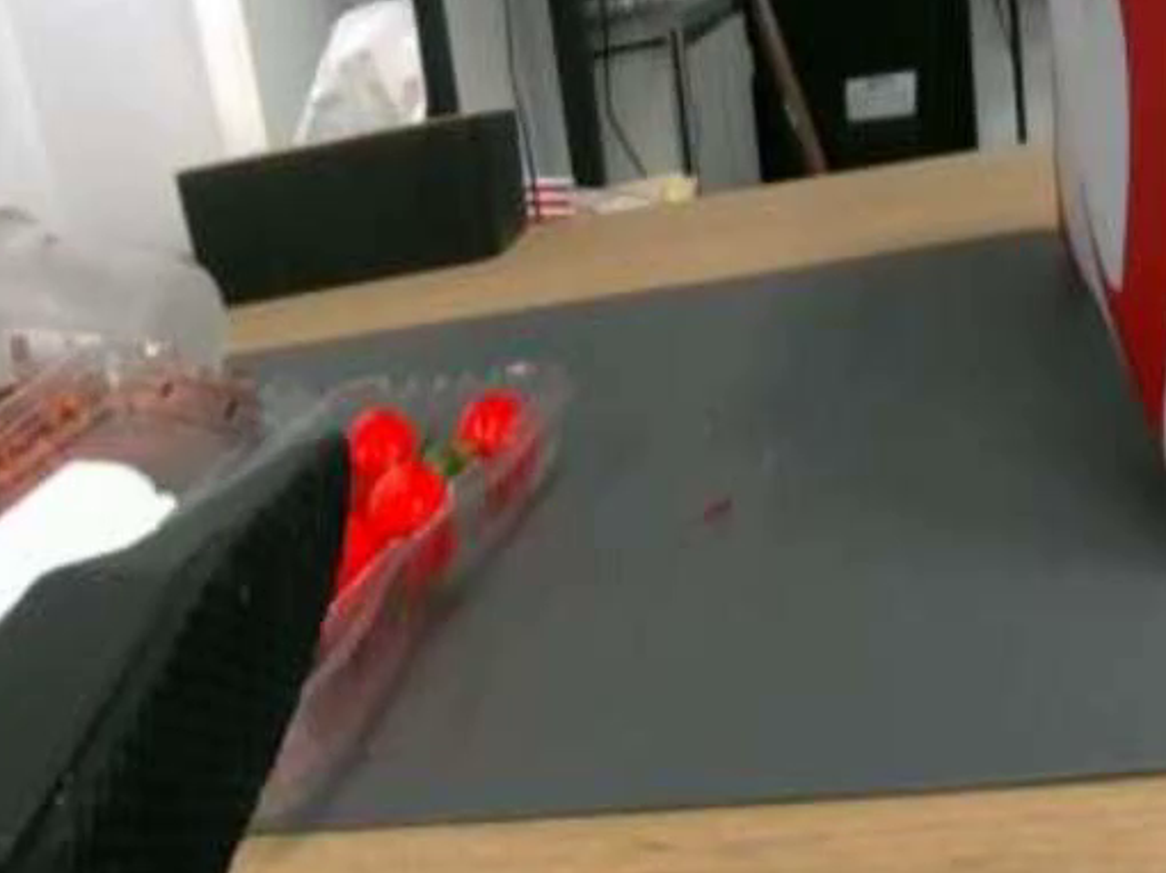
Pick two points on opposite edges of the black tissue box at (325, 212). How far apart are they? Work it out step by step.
True size ≈ 24.2 cm
Edge pixels: (192, 237), (523, 177)
Size in the image = √((523 − 192)² + (237 − 177)²) = 336 px
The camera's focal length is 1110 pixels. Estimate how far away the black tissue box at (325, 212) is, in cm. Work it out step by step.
Distance from the camera = focal length × true size ÷ size in the image = 1110 × 24.2 ÷ 336 = 79.9 cm
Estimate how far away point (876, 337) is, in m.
0.484
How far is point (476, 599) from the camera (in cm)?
34.1
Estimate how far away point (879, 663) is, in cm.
26.9
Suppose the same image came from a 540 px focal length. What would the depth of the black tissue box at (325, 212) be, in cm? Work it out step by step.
Distance from the camera = focal length × true size ÷ size in the image = 540 × 24.2 ÷ 336 = 38.9 cm
